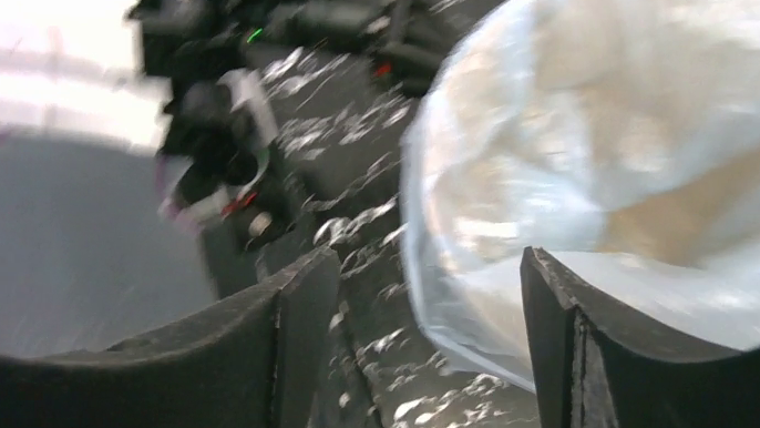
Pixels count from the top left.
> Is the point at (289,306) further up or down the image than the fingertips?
In the image, the point at (289,306) appears further down.
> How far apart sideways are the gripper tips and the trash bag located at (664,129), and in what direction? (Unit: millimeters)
About 143 millimeters to the right.
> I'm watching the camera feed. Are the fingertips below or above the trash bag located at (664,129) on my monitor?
The fingertips appear below the trash bag located at (664,129) in the photo.
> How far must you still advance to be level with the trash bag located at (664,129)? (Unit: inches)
Approx. 5.7 inches.
